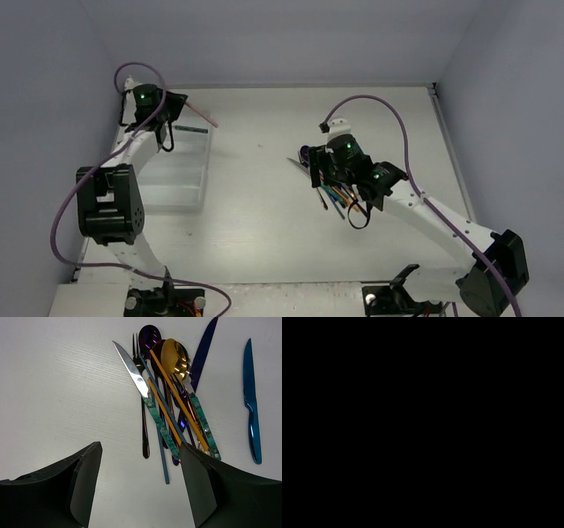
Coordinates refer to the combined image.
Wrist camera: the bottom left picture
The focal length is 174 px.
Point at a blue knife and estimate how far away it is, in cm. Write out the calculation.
Position in the image: (251, 409)
Edge pixels: (245, 346), (256, 463)
Apparent size = √((256 - 245)² + (463 - 346)²) = 118 px
Physical size ≈ 20.0 cm
Depth = focal length × physical size / apparent size = 174 × 20.0 / 118 = 29.5 cm
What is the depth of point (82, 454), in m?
0.110
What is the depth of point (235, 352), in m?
0.295
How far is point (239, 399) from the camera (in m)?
0.294
